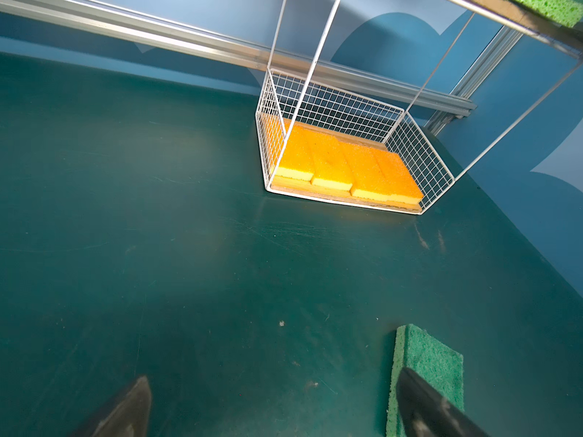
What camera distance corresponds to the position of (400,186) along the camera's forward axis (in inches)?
16.88

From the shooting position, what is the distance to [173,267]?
0.237 meters

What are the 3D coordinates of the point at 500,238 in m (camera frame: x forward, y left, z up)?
(0.517, -0.411, -0.039)

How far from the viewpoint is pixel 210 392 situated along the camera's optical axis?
0.191 metres

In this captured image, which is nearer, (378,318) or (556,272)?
(378,318)

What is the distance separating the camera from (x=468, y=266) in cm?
42.4

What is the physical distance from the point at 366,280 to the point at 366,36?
45.0 centimetres

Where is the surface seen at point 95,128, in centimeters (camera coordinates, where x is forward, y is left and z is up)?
(29.6, 24.9, 10.7)

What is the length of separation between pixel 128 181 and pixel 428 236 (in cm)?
45.0

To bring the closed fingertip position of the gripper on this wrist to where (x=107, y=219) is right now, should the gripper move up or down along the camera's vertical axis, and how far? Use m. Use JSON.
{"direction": "up", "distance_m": 0.054}

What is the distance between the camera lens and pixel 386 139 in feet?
1.871

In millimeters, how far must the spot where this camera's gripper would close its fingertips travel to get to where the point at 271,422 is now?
148

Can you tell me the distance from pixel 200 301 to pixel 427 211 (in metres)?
0.426

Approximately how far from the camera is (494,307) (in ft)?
1.278

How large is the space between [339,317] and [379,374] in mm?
65

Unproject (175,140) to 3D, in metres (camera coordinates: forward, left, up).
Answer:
(0.335, 0.164, 0.101)

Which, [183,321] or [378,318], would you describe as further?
[378,318]

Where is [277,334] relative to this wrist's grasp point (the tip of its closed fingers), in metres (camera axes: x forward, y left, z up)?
(0.147, 0.007, -0.054)

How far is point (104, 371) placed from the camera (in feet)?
0.562

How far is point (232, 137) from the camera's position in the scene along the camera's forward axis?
38.5 centimetres

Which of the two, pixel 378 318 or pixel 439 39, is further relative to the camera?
pixel 439 39

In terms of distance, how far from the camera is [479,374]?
1.012 feet

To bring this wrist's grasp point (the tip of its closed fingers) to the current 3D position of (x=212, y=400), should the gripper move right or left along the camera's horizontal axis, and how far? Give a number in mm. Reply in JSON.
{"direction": "left", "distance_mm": 57}

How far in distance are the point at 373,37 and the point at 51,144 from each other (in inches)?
22.08

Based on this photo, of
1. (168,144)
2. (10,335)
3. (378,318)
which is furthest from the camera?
(168,144)

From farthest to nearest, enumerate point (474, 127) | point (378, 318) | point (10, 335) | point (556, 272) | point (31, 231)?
point (474, 127), point (556, 272), point (378, 318), point (31, 231), point (10, 335)

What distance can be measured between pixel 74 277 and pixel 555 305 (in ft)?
2.305
